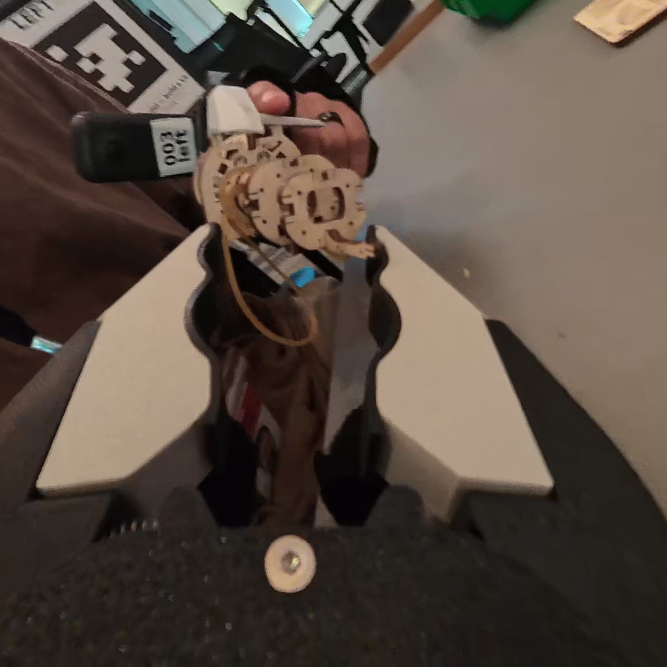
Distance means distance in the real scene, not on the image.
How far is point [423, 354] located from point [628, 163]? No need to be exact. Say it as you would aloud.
Twenty centimetres

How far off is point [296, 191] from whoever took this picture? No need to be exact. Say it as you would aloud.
Twelve centimetres

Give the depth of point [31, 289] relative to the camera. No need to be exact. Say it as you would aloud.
Twenty-nine centimetres

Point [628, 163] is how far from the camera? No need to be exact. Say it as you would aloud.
Twenty-one centimetres

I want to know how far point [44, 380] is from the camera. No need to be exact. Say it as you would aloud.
Eight centimetres

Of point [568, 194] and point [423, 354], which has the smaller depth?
Point [423, 354]

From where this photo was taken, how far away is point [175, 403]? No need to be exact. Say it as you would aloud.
Seven centimetres

